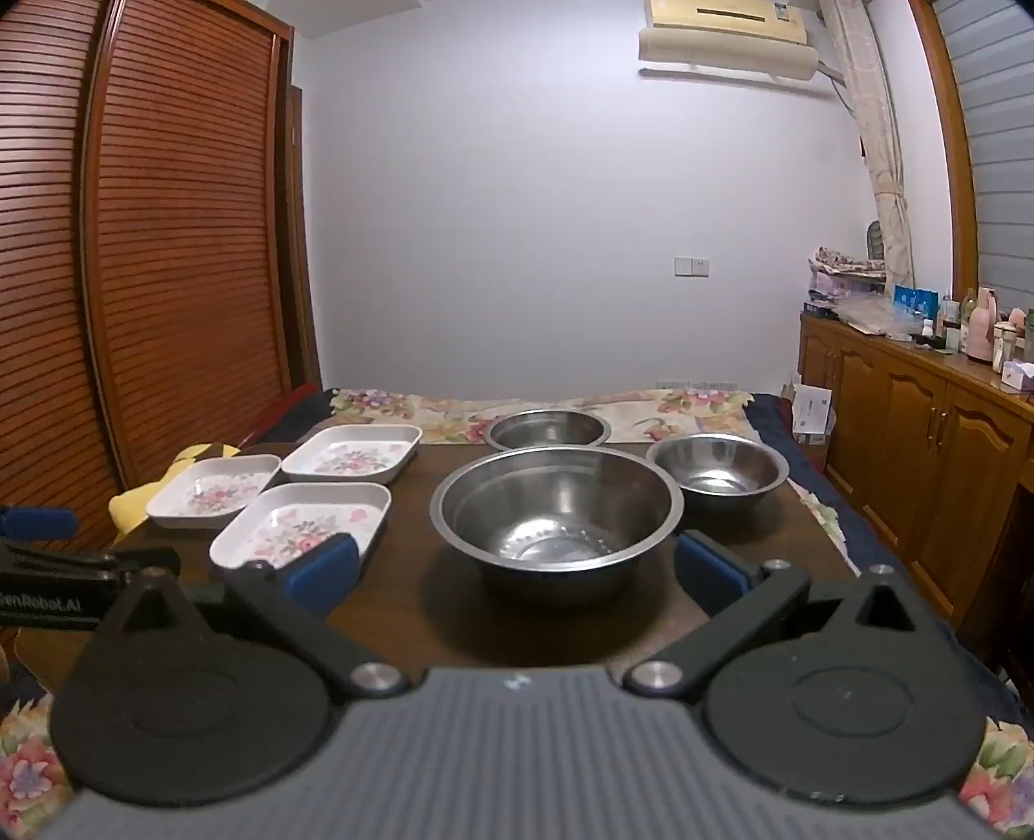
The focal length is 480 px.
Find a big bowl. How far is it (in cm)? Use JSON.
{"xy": [555, 511], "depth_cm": 39.7}
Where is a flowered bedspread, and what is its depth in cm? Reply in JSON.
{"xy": [452, 408], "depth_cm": 164.6}
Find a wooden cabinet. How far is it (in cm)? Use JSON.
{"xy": [917, 439], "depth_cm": 113.2}
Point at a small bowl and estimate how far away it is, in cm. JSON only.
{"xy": [717, 472], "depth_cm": 44.4}
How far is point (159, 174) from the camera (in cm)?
78.1
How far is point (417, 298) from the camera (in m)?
2.35
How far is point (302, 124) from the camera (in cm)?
209.7
